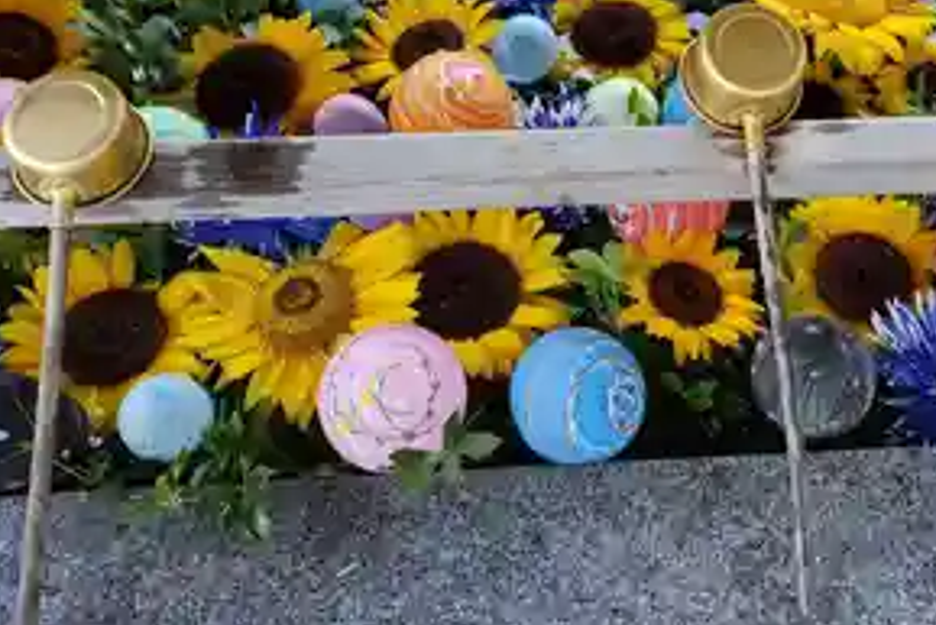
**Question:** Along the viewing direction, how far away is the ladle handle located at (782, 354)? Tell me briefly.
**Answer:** 4.5ft, roughly.

